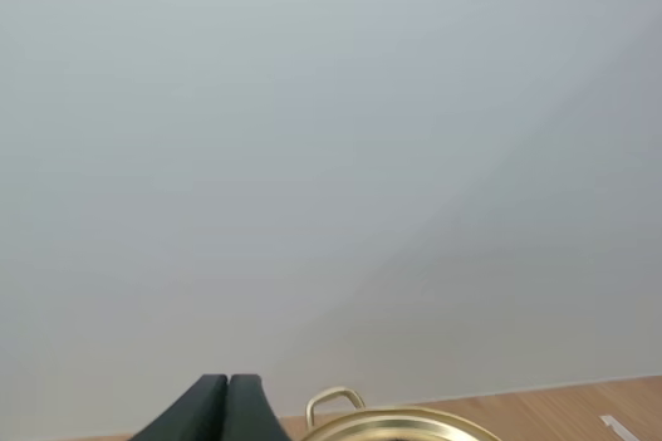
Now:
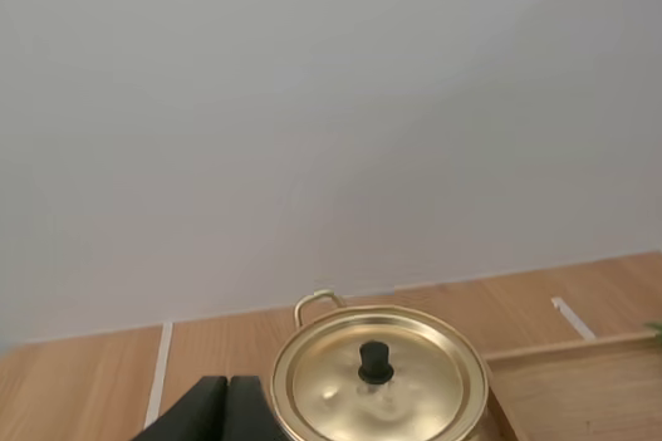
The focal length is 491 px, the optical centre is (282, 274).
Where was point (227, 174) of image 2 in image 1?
[244, 263]
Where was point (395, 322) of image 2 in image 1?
[422, 425]
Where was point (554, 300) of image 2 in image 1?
[604, 418]
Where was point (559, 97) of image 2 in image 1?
[584, 197]
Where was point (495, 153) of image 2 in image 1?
[522, 253]
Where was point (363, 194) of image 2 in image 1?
[384, 291]
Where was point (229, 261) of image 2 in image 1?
[239, 359]
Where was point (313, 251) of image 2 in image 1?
[330, 352]
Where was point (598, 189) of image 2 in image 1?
[637, 295]
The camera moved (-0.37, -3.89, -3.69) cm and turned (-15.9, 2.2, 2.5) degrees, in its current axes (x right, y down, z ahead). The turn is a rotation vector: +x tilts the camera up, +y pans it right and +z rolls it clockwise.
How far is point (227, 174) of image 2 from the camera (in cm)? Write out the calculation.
Same point in image 1: (244, 263)
Lens distortion: small
Corrected for the turn = (244, 263) rotated by (15.9, -2.2, -2.5) degrees = (219, 124)
Shift in y = 124 - 174 = -50 px
Pixels from centre = 124 - 274 = -150 px
Depth = (focal length * move down - pixels from centre * move ahead) / shift = (491 * (-3.89) - (-150) * (-3.69)) / (-50) = (-1909.99 - 553.5) / (-50) = -2463.49 / (-50) = 49.3 cm
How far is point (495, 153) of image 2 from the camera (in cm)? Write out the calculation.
Same point in image 1: (522, 253)
Lens distortion: small
Corrected for the turn = (522, 253) rotated by (15.9, -2.2, -2.5) degrees = (507, 102)
Shift in y = 102 - 153 = -51 px
Pixels from centre = 102 - 274 = -172 px
Depth = (focal length * move down - pixels from centre * move ahead) / shift = (491 * (-3.89) - (-172) * (-3.69)) / (-51) = (-1909.99 - 634.68) / (-51) = -2544.67 / (-51) = 49.9 cm
